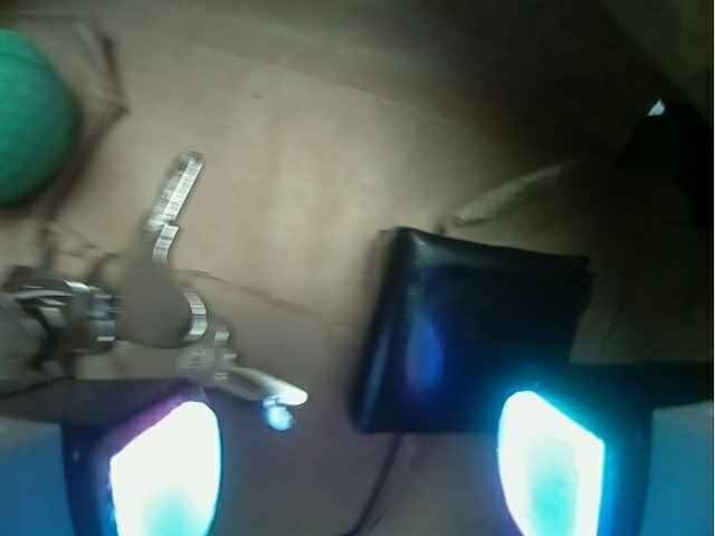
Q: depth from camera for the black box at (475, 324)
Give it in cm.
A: 9.2 cm
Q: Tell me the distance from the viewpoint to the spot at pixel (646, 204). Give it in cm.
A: 10.9 cm
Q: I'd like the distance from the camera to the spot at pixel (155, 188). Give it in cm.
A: 9.5 cm
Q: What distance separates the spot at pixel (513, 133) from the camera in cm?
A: 10.8 cm
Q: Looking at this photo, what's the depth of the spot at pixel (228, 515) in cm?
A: 9.4 cm
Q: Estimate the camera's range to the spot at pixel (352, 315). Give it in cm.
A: 10.1 cm
